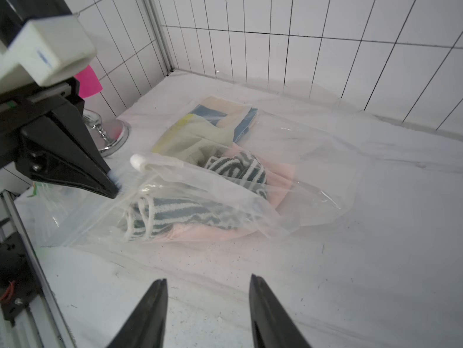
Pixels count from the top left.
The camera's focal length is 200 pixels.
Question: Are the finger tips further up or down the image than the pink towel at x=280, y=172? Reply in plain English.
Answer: The finger tips are further down in the image.

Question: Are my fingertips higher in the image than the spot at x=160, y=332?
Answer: Yes.

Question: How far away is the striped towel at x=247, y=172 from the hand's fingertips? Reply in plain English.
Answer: Straight-line range from the fingertips to the striped towel at x=247, y=172: 334 millimeters.

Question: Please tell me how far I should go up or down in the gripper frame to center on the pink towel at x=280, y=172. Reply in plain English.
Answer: The up/down offset of the pink towel at x=280, y=172 from the tool axis, in the gripper's own frame, is 98 millimeters down.

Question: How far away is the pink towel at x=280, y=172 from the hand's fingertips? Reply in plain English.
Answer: Straight-line range from the fingertips to the pink towel at x=280, y=172: 378 millimeters.

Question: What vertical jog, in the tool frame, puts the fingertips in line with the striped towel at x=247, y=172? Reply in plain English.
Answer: The gripper's vertical error to the striped towel at x=247, y=172, expressed in its own frame, is 90 millimeters down.

